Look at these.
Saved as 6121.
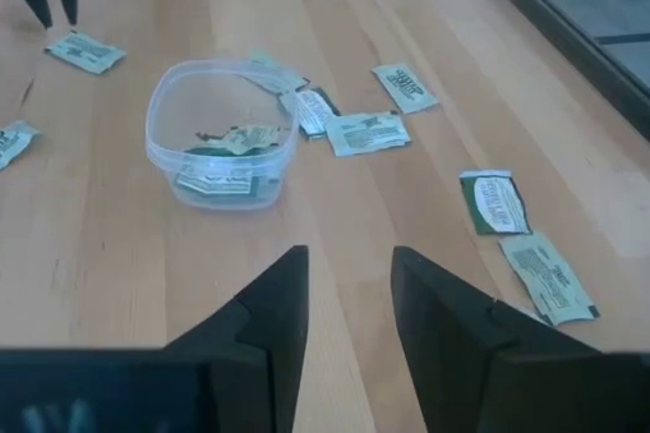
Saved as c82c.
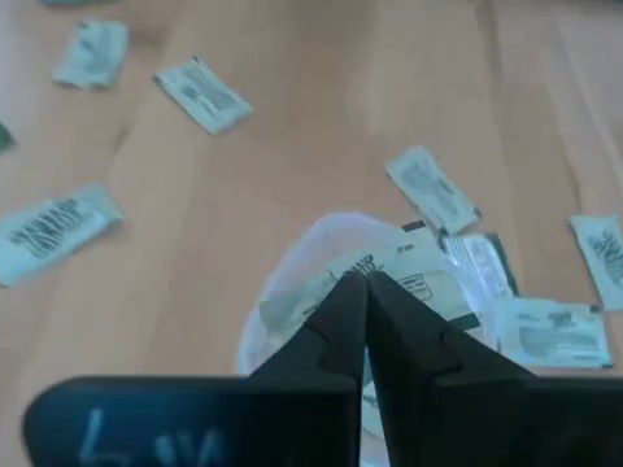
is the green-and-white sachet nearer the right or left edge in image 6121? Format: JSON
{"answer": "right"}
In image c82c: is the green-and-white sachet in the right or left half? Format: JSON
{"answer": "left"}
